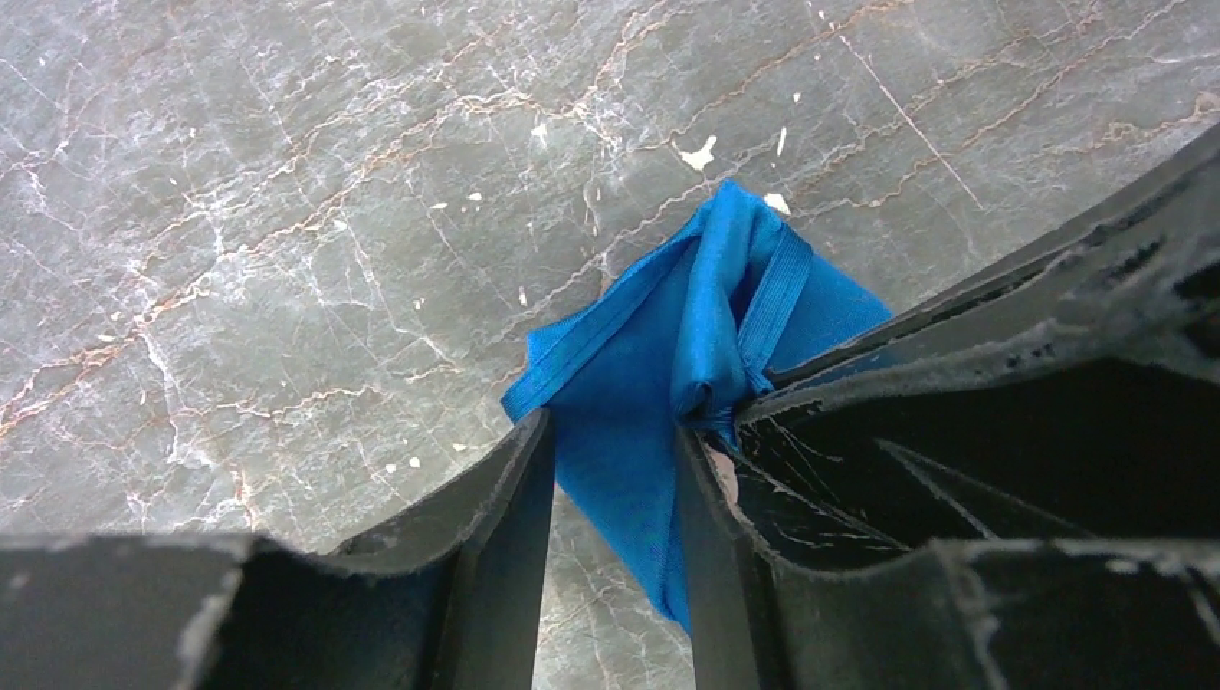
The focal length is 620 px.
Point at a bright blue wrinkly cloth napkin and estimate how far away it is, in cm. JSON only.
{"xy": [730, 305], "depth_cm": 13.6}
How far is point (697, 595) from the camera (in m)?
0.104
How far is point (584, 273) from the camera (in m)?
0.175
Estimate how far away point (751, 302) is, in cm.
13.7
